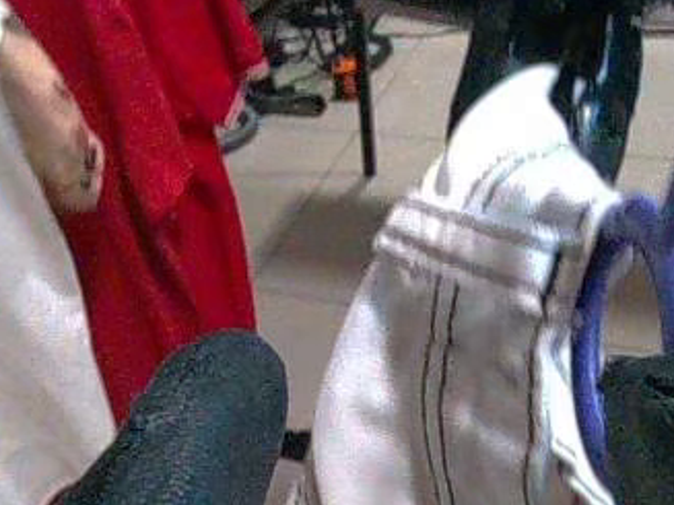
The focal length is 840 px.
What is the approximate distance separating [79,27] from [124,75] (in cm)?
5.0

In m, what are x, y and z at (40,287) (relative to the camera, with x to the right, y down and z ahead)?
(-0.241, 0.029, 0.692)

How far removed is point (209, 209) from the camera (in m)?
0.900

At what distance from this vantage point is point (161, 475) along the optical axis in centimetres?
7.0

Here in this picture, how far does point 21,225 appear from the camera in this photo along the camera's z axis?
0.657 metres

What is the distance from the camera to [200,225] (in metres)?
0.904

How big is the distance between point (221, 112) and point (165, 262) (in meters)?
0.162

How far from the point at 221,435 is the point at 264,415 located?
0.044 feet

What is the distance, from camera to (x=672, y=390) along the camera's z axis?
81 mm

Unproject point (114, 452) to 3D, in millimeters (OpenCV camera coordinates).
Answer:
(-19, 18, 73)

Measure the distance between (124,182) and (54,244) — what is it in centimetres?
8.8

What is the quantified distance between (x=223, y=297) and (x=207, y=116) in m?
0.224

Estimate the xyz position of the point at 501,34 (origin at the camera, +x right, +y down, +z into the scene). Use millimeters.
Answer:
(43, -56, 217)

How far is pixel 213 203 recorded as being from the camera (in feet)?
2.936

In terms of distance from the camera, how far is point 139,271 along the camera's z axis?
0.779m

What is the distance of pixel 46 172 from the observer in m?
0.618

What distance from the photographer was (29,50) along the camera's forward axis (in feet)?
1.930
